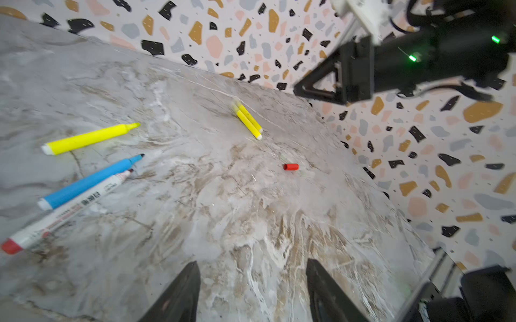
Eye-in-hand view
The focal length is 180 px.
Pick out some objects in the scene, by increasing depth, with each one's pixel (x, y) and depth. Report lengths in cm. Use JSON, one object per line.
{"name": "blue marker", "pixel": [53, 200], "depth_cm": 19.7}
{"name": "yellow marker", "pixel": [58, 147], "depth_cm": 23.2}
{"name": "red marker cap", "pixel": [286, 167], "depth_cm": 43.7}
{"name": "yellow marker", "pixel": [239, 113], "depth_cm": 48.6}

